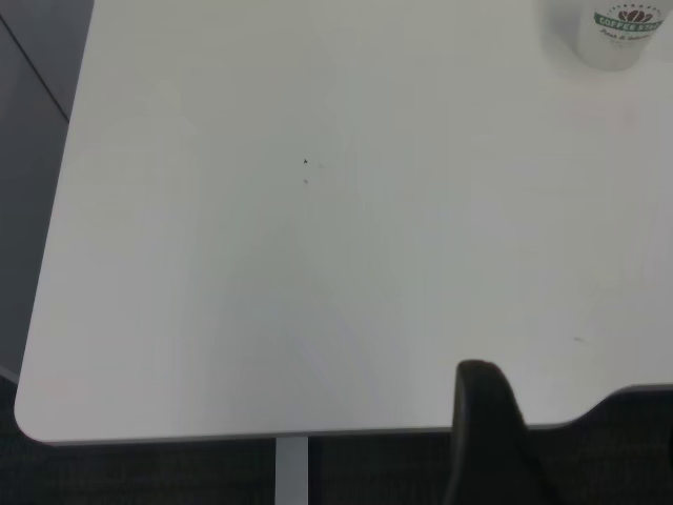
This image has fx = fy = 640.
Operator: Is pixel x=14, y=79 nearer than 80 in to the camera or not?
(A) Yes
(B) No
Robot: A
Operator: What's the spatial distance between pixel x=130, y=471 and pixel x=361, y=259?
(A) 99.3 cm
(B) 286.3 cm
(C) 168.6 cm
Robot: A
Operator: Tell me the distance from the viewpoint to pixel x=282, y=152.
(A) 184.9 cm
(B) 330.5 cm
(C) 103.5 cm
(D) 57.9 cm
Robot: D
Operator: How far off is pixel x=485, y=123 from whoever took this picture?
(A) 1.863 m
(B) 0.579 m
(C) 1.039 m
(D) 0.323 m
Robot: B
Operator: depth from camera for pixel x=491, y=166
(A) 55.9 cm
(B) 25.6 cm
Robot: A
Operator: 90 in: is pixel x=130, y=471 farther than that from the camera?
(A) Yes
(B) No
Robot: B
